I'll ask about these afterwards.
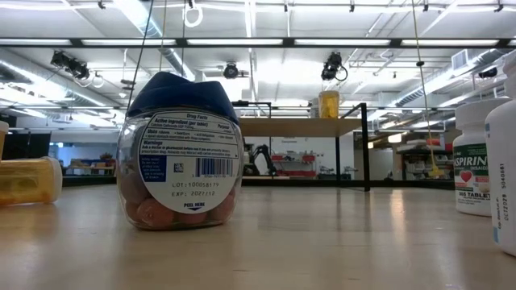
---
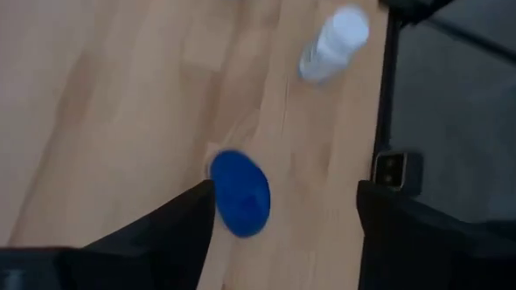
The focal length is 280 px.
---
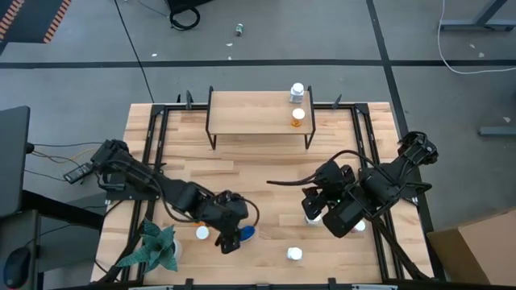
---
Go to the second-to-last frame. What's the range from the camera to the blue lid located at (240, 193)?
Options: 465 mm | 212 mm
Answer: 212 mm
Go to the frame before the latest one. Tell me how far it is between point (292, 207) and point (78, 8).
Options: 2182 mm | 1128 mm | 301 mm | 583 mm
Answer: 301 mm
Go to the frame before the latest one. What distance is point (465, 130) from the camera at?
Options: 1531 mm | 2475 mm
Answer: 1531 mm
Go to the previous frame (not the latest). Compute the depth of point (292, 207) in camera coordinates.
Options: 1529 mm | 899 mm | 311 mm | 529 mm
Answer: 311 mm
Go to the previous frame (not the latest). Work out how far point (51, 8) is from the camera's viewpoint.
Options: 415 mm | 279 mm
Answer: 279 mm
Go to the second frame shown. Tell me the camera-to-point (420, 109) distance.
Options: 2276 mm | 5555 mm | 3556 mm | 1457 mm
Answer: 1457 mm
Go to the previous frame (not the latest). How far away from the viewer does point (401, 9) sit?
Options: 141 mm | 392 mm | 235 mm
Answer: 392 mm
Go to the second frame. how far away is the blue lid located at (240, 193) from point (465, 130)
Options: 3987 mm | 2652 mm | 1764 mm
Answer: 1764 mm
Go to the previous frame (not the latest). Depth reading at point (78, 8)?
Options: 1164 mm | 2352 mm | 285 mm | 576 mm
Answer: 285 mm
